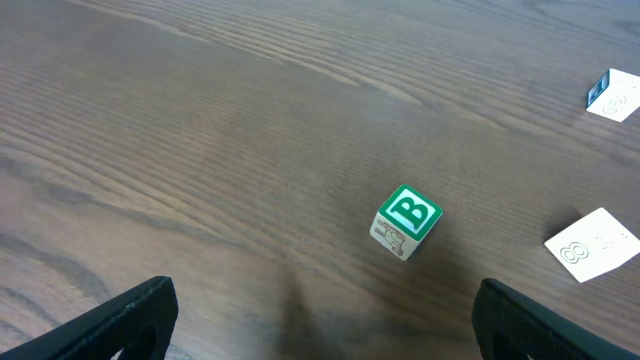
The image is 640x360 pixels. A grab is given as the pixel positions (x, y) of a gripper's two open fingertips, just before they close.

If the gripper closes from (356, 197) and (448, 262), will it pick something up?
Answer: Yes

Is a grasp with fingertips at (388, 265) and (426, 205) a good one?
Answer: Yes

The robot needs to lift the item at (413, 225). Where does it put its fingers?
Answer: [[368, 204], [435, 253]]

